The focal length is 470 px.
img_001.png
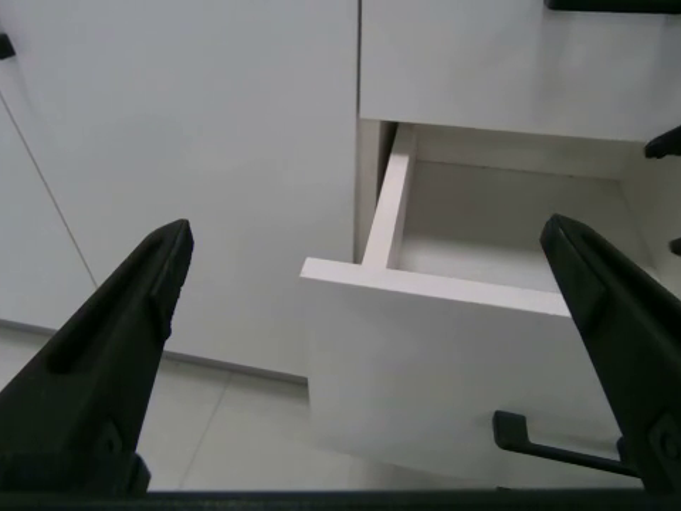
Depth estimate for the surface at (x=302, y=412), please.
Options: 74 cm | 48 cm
74 cm
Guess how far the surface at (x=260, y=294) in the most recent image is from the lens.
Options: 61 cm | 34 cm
61 cm
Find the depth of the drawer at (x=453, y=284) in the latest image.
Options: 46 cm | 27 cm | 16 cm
27 cm
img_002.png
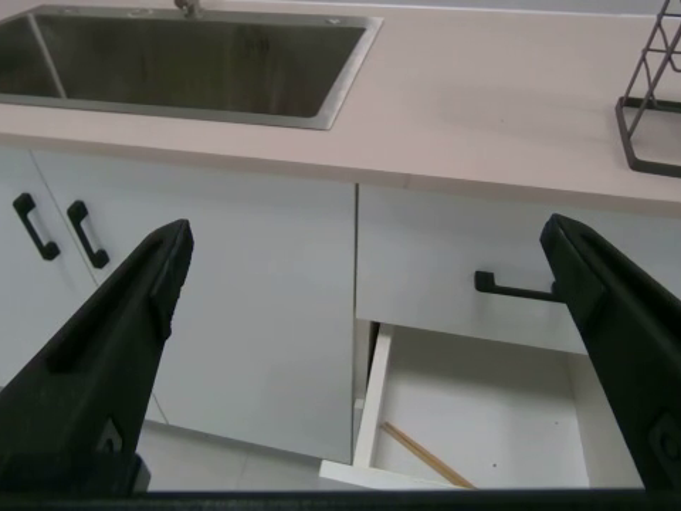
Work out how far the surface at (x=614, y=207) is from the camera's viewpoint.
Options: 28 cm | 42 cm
42 cm
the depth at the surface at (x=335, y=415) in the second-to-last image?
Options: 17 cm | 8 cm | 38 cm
38 cm
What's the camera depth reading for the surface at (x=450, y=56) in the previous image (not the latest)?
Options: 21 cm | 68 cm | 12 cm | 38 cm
38 cm
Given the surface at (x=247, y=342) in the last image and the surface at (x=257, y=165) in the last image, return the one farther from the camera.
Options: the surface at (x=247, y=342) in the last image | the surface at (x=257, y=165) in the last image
the surface at (x=247, y=342) in the last image
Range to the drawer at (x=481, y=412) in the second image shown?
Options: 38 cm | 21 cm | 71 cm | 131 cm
71 cm
